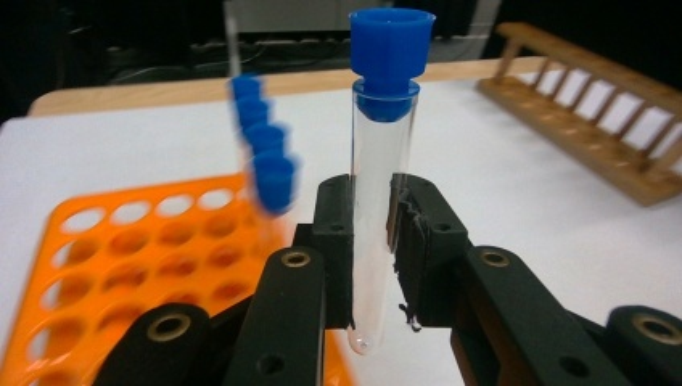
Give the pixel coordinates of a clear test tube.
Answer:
(373, 217)

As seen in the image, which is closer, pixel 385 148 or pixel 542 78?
pixel 385 148

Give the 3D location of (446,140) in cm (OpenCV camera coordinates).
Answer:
(11.1, -5.6, 36.9)

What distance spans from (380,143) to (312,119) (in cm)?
31.5

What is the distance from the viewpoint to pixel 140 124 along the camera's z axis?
1.101ft

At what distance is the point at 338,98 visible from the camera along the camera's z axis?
413 mm

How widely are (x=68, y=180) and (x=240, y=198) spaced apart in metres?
0.166

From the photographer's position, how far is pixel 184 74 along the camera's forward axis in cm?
174.9

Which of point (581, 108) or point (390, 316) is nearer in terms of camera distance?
point (390, 316)

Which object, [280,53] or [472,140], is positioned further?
[280,53]

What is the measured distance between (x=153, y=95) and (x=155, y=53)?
1.460 m

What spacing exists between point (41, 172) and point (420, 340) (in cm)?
31.1

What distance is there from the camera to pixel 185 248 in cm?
17.8

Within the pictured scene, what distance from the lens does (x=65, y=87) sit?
1185mm

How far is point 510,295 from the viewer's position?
0.198 feet

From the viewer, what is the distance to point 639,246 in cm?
28.0

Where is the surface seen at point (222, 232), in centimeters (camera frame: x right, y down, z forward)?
(-6.5, 2.1, 19.0)

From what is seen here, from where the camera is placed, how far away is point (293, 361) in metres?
0.048
